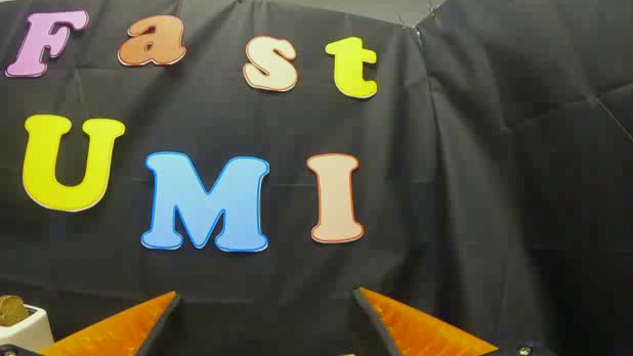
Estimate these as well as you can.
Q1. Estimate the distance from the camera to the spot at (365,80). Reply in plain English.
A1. The distance from the camera to the spot at (365,80) comes out to 114 centimetres.

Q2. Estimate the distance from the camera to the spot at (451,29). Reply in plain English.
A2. From where the picture was taken, the spot at (451,29) is about 107 centimetres away.

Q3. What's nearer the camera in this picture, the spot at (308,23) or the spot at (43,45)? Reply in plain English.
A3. Comparing the spot at (308,23) with the spot at (43,45), the nearer to the camera is the spot at (43,45).

